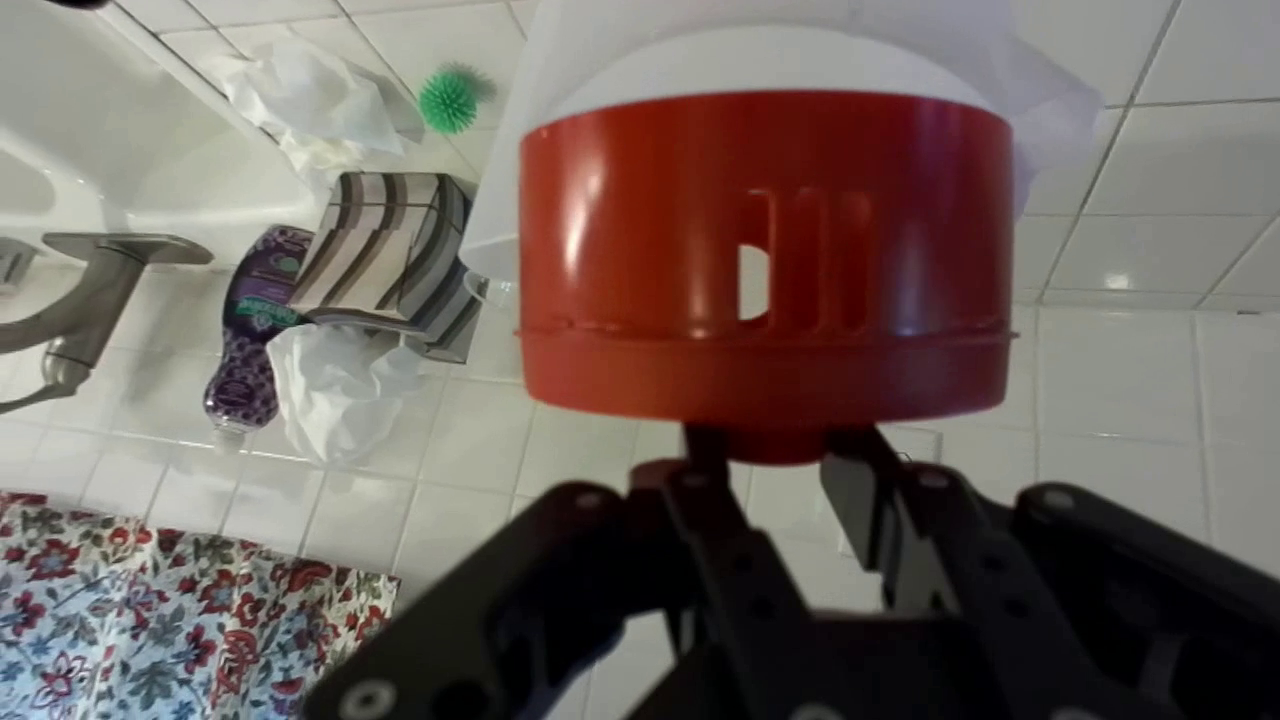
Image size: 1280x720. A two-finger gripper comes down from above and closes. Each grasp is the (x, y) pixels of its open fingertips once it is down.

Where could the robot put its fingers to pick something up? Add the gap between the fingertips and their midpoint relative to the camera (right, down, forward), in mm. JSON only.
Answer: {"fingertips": [[407, 67], [496, 110]], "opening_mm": 62, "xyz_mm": [-128, -184, 497]}

